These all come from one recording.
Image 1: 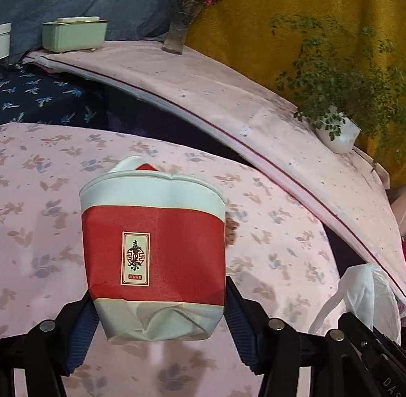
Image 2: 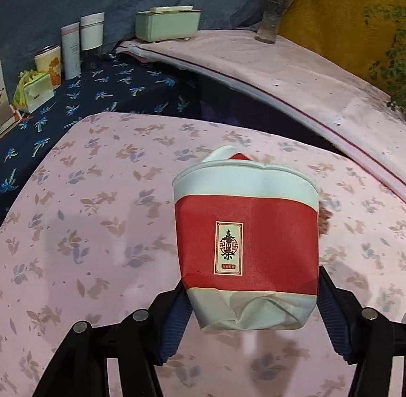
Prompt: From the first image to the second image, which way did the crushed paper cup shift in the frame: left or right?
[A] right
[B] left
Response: A

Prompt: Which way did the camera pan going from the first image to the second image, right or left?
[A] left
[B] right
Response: A

